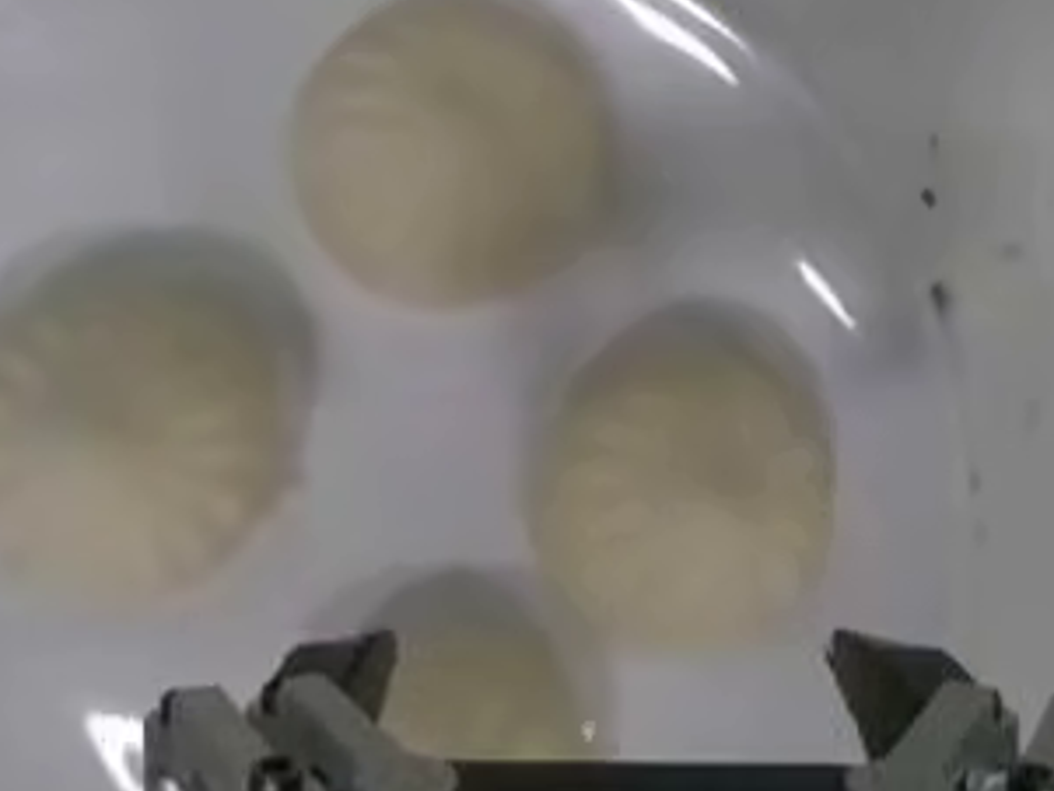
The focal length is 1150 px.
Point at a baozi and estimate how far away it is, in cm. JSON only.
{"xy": [684, 474], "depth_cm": 30.1}
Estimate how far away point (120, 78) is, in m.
0.278
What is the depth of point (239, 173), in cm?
28.5
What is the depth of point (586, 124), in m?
0.295
